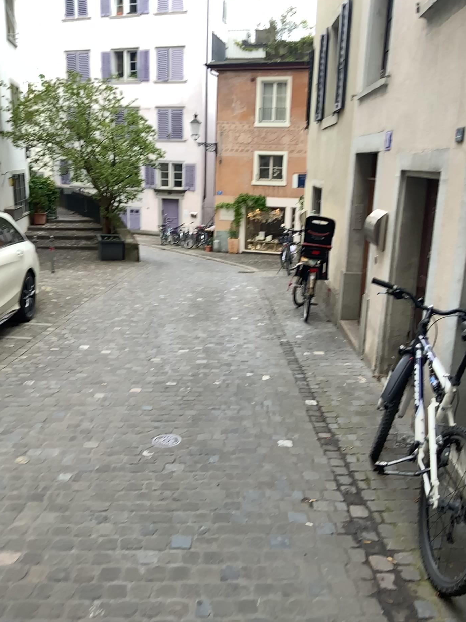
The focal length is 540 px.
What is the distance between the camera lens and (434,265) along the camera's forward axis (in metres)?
4.05

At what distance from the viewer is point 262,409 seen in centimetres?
400

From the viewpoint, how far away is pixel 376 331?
4.82m

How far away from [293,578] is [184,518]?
643mm

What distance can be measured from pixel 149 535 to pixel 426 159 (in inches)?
114

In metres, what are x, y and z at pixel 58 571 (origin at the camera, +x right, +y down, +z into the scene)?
(-0.73, 1.08, 2.23)

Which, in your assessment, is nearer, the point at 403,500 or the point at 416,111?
the point at 403,500

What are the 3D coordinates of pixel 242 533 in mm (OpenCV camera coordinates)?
(44, 1036, 2509)

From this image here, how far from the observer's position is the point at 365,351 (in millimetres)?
4970

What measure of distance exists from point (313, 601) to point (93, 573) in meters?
0.90

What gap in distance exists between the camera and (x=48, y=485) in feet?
9.55

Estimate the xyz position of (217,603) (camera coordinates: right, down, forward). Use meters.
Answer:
(-0.06, 1.12, 2.07)

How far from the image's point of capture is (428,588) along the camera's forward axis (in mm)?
2163

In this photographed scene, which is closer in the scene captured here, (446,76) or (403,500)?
(403,500)

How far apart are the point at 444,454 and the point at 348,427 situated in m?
1.23

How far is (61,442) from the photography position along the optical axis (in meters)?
3.42

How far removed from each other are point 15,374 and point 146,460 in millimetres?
2032

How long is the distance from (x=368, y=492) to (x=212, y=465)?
0.90 metres

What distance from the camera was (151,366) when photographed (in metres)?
4.98

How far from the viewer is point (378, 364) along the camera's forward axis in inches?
188
